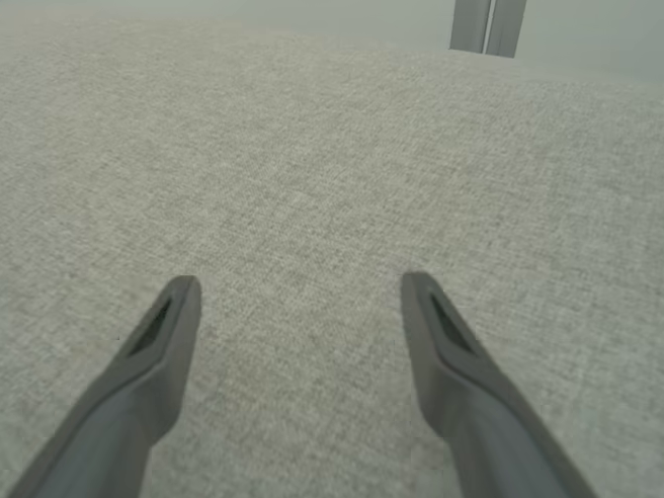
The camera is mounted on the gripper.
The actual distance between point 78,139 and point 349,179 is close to 114mm.
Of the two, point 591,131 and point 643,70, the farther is point 643,70.
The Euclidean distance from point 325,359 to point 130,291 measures 57mm.
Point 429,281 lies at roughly 104mm from the camera.
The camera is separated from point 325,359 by 114mm.
